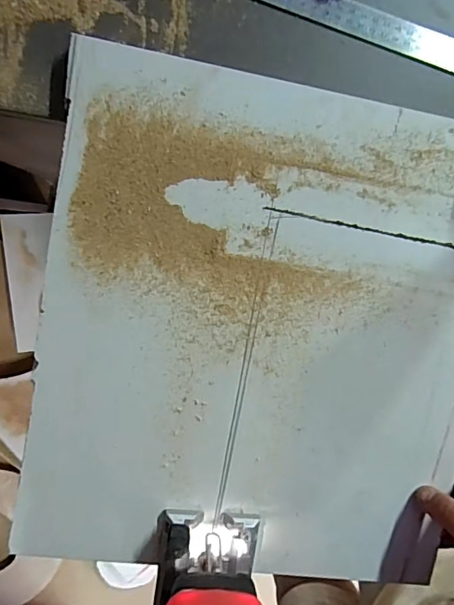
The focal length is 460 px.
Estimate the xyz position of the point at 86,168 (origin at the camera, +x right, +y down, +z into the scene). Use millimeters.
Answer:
(-102, -97, 329)

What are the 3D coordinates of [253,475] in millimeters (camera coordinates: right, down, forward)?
(22, 141, 388)

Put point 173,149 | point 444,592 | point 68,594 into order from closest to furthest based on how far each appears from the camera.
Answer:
1. point 173,149
2. point 444,592
3. point 68,594

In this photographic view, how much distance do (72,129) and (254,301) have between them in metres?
0.184

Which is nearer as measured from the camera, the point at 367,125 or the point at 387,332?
the point at 367,125

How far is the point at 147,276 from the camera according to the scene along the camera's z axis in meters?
0.349

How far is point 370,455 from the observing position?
39.7 cm

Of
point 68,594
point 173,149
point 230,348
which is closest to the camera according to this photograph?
point 173,149

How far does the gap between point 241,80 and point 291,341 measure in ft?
0.663

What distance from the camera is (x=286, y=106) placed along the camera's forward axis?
0.333 meters

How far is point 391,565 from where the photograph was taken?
16.47 inches

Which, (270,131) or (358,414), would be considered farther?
(358,414)

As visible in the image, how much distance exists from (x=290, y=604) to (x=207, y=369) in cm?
48.7

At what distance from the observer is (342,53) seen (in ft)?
1.149

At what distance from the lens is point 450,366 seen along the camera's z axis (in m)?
0.387

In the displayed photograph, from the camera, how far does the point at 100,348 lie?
1.167ft

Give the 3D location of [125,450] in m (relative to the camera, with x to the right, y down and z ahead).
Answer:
(-0.080, 0.115, 0.373)

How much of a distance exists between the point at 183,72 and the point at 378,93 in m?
0.158

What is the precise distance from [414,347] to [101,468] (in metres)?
0.269

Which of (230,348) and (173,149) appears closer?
(173,149)

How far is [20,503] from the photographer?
37.0 centimetres

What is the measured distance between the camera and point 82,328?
350 mm

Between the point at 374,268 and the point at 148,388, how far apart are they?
20.1cm
